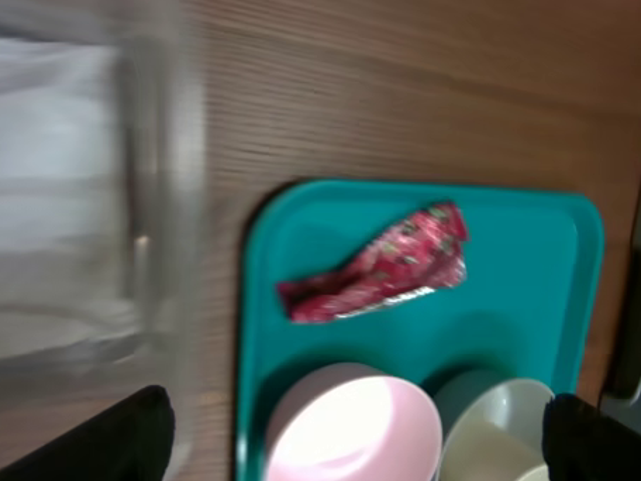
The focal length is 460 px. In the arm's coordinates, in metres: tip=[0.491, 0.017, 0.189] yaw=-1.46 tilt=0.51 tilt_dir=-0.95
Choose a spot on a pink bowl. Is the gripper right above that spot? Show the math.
Pink bowl: at (354, 428)
Where the gripper would land: (211, 242)
Error right in the image ≈ 0.089 m
Error up in the image ≈ -0.141 m
Image right, in the arm's axes = (cos(yaw), sin(yaw)) = (cos(-1.46), sin(-1.46)) = (0.111, -0.994)
Image up, in the arm's axes = (-sin(yaw), cos(yaw)) = (0.994, 0.111)
Move = error right * image right + error up * image up = 0.089 * (0.111, -0.994) + (-0.141) * (0.994, 0.111) = (-0.130, -0.104) m
Target = tip + move = (0.491, 0.017) + (-0.130, -0.104) = (0.361, -0.087) m
Distance to move = sqrt((-0.130)^2 + (-0.104)^2) = 0.166 m
Lined up (within 0.02 m)? 0.166 >= 0.02, so no
